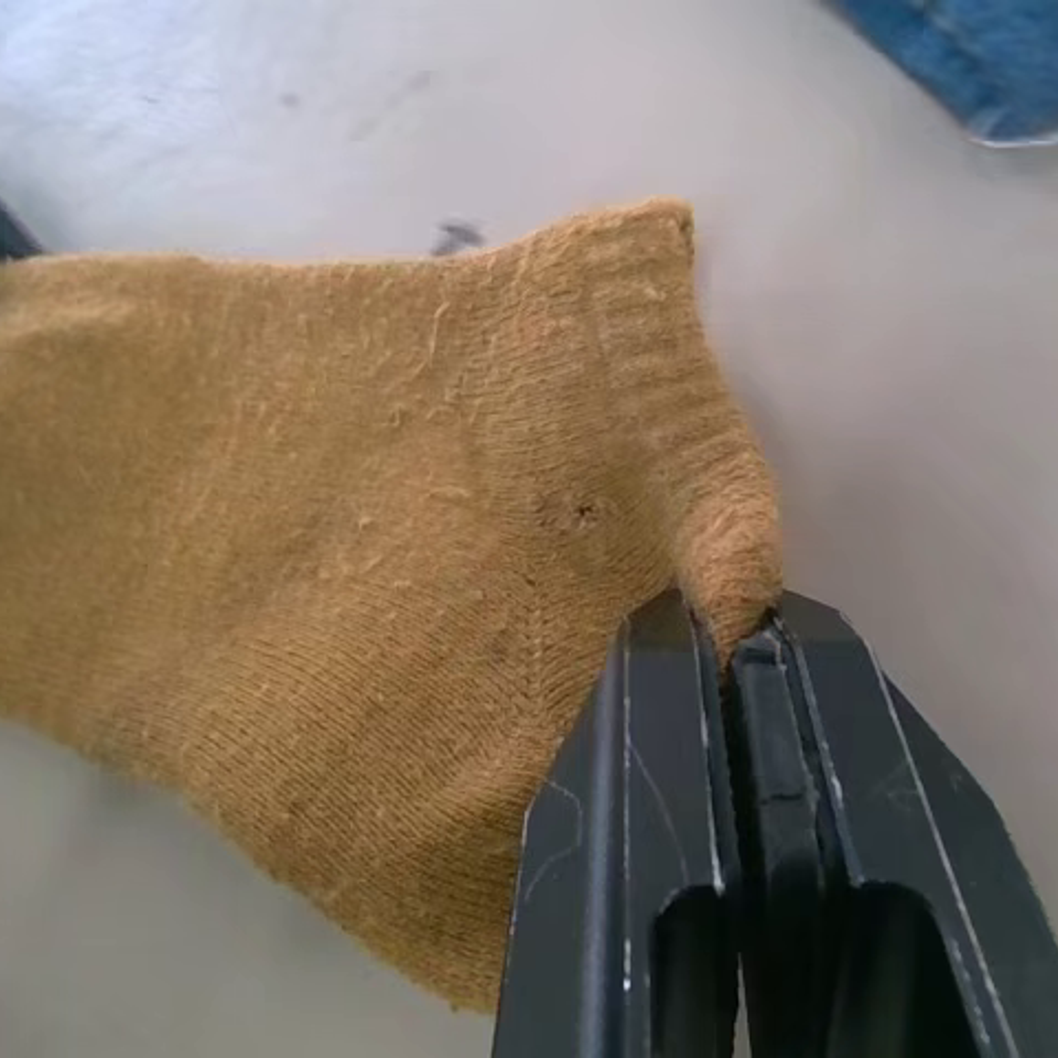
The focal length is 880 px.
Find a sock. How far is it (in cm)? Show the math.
Pixel: (300, 538)
Edge pixels: (326, 265), (388, 959)
Apparent span = √((388 - 326)² + (959 - 265)²) = 697 px
True span ≈ 8.7 cm
Depth = focal length × true span / apparent span = 880 × 8.7 / 697 = 11.0 cm
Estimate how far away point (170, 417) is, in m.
0.119
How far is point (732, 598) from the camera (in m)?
0.086
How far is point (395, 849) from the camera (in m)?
0.090
